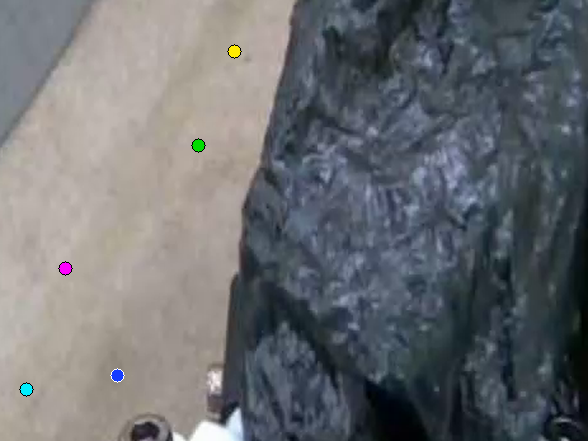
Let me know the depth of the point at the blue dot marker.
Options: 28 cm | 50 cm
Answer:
50 cm
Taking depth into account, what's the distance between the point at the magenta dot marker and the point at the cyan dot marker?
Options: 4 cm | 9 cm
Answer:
9 cm
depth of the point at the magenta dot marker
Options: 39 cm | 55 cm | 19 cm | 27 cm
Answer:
55 cm
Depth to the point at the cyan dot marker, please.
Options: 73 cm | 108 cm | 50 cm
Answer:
50 cm
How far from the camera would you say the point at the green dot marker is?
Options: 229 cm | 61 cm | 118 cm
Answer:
61 cm
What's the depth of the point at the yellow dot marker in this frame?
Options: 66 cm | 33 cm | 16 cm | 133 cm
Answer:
66 cm
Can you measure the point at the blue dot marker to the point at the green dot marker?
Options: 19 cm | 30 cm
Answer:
19 cm
